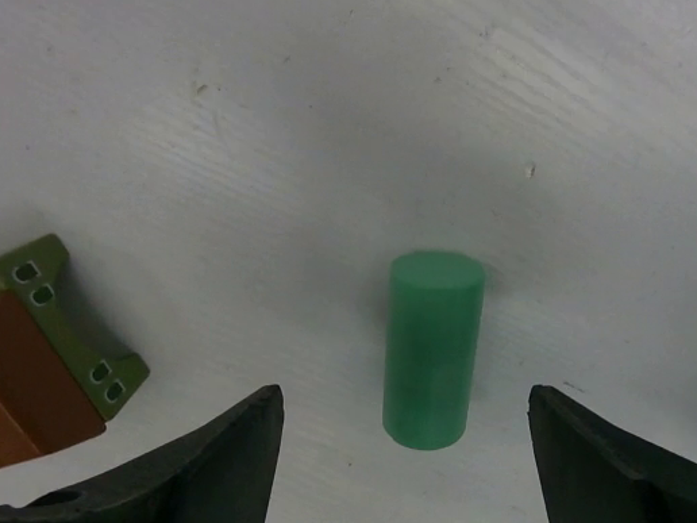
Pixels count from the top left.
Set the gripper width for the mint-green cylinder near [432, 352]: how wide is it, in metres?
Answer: I'd say 0.027 metres.
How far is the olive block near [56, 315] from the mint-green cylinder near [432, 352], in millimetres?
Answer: 116 millimetres
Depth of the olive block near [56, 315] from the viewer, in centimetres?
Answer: Roughly 16.1 centimetres from the viewpoint.
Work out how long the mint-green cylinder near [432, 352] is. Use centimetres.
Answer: 6.3 centimetres, roughly.
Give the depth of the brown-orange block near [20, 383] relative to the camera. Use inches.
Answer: Somewhere near 5.8 inches.
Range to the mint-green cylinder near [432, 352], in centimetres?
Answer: It's about 15.4 centimetres away.
